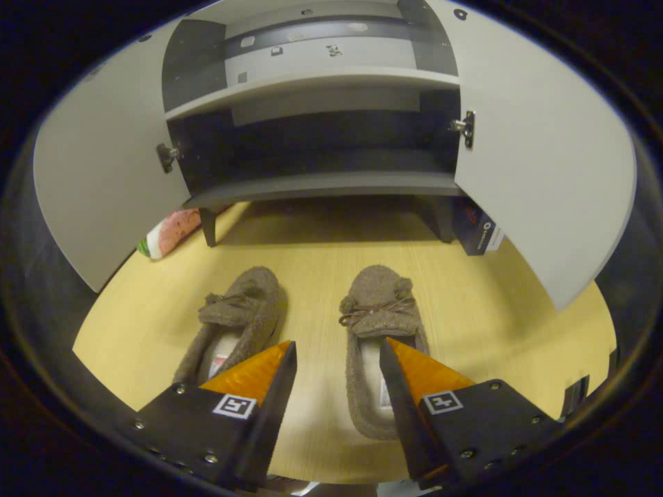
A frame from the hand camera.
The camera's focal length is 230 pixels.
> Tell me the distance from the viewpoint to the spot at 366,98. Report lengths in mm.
roughly 448 mm
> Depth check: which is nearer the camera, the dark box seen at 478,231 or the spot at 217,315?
the spot at 217,315
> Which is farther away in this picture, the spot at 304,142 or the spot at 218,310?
the spot at 304,142
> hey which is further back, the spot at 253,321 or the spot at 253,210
the spot at 253,210
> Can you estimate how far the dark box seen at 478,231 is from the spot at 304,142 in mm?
roughly 500 mm
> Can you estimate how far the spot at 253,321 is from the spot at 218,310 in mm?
roughly 40 mm
